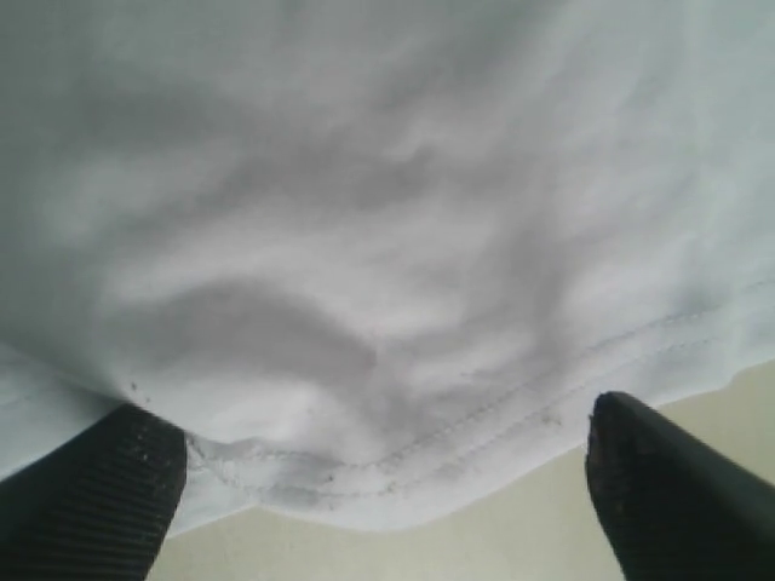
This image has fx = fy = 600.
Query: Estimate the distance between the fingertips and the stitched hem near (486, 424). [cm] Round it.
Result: 3 cm
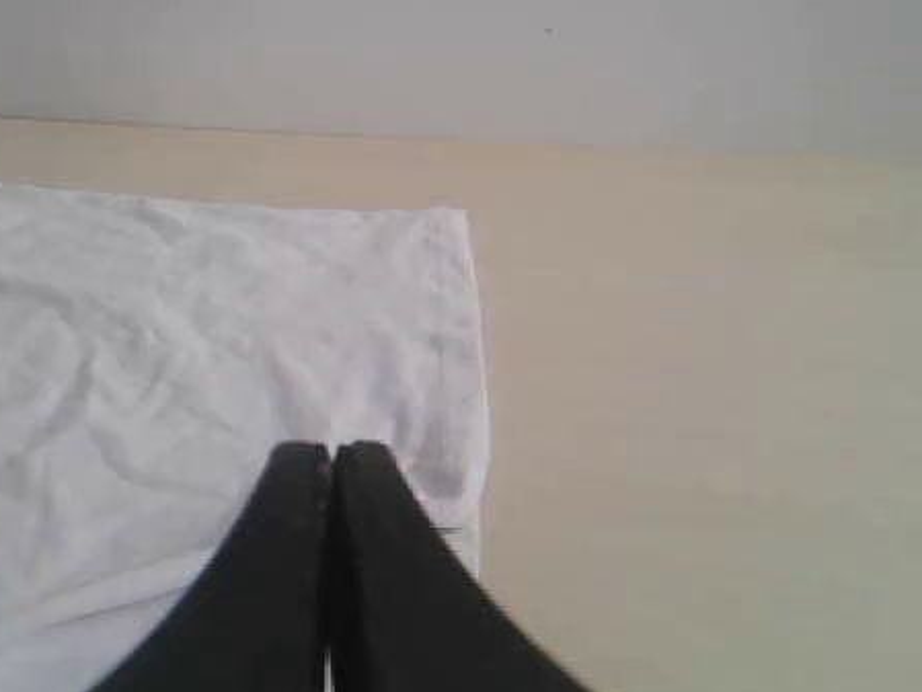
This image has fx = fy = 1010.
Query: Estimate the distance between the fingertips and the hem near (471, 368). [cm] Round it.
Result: 35 cm
